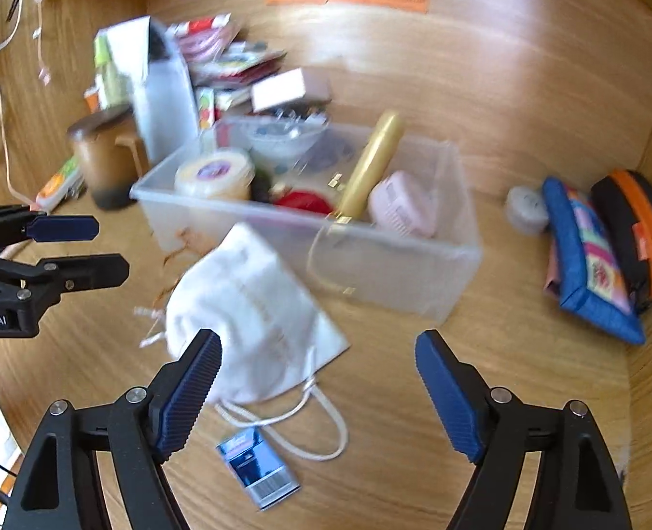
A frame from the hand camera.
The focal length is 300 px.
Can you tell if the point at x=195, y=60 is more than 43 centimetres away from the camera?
No
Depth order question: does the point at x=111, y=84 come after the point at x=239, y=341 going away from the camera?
Yes
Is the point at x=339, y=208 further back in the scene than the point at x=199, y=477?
Yes
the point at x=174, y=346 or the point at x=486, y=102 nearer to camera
The point at x=174, y=346
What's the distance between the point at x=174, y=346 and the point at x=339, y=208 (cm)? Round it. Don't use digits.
Seventeen centimetres
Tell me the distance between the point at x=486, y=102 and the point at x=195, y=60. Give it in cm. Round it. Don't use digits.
Thirty-five centimetres
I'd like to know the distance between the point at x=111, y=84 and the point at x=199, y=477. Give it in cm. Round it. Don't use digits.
Forty-six centimetres
